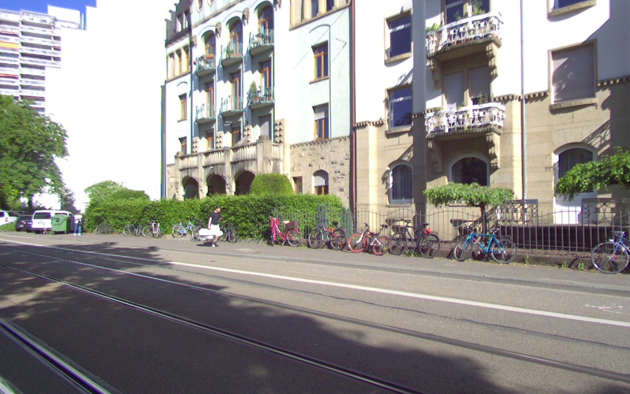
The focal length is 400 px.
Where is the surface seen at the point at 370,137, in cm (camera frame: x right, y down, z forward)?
(286, -293, 2019)

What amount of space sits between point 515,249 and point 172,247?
1344 cm

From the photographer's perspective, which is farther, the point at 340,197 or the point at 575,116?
the point at 340,197

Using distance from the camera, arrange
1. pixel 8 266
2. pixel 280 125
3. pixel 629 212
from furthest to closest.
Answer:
pixel 280 125
pixel 8 266
pixel 629 212

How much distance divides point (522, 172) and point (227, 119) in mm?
19524

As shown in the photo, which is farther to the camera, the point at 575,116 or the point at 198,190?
the point at 198,190

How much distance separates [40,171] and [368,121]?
3692cm

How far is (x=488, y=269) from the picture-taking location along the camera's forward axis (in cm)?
938

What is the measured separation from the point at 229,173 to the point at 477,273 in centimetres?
1859

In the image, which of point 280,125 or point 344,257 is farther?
point 280,125

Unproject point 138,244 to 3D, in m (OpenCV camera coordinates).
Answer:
(-8.51, 2.25, 19.61)

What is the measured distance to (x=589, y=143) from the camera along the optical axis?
46.3 feet

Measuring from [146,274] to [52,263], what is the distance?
4996 millimetres

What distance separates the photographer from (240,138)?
27037 mm

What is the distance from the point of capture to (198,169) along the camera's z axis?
89.3 feet

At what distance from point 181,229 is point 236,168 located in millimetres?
4728

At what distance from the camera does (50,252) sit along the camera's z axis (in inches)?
649

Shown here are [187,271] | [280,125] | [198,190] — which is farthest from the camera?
[198,190]

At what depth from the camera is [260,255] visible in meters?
13.3

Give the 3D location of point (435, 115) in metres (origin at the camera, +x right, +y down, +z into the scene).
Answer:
(5.04, -3.32, 16.51)

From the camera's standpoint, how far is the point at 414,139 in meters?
18.7

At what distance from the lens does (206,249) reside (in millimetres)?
16335

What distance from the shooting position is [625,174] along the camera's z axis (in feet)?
30.4
